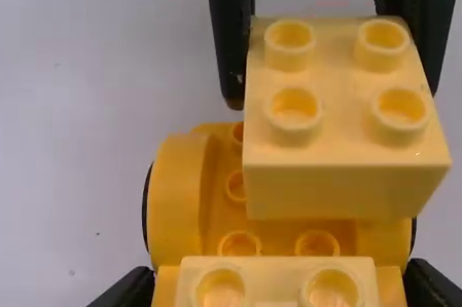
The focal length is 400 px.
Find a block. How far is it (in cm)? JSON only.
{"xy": [345, 143], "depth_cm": 6.3}
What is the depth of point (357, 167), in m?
0.062
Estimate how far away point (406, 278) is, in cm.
8.4
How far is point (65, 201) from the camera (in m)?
0.121
